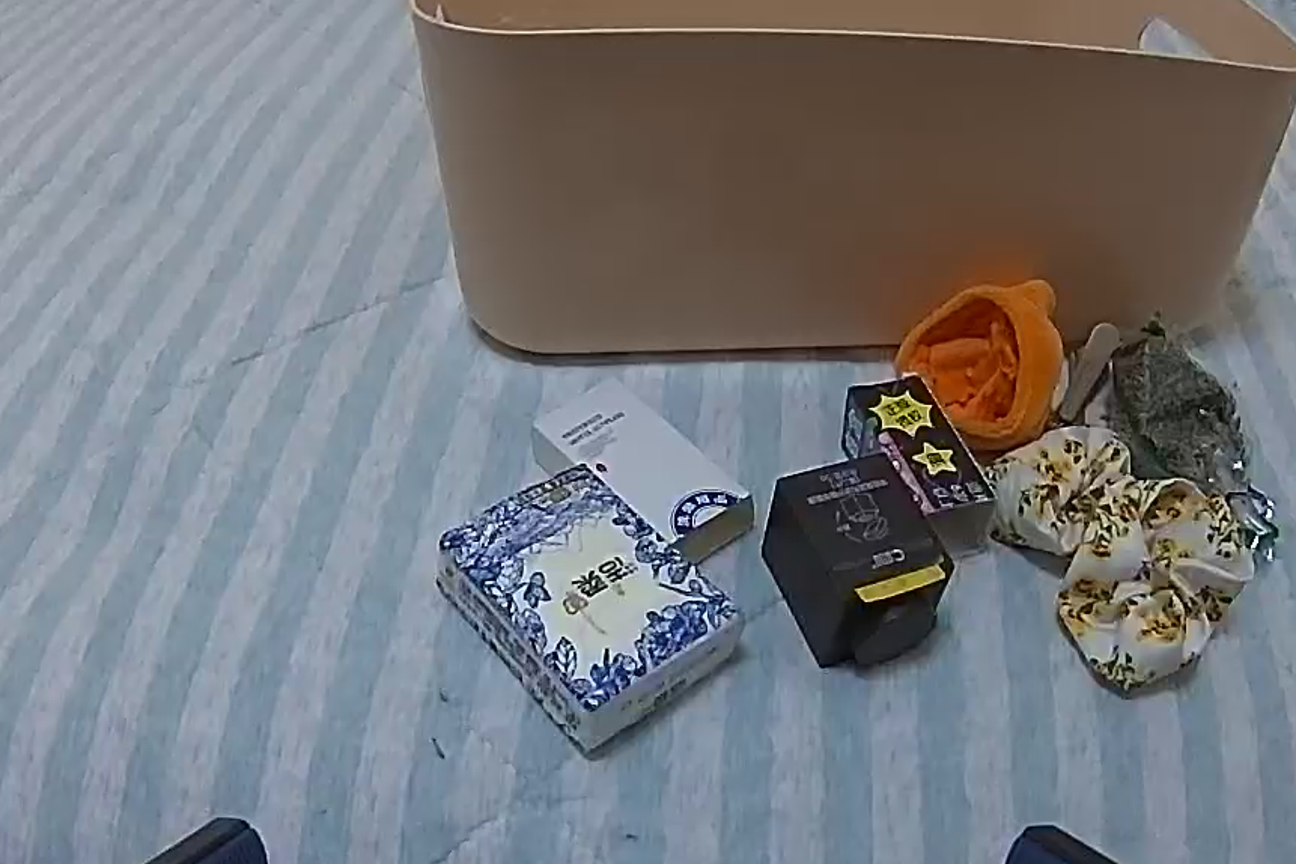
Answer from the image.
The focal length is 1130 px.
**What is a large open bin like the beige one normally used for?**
It is used for storing and carrying things.

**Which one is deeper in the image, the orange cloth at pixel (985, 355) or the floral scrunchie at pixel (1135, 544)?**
the orange cloth

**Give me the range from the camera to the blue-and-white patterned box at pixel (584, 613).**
26.4 cm

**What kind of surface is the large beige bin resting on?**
A striped cloth

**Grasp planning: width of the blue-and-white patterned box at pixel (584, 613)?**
6.6 cm

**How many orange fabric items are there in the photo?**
There is one orange fabric item.

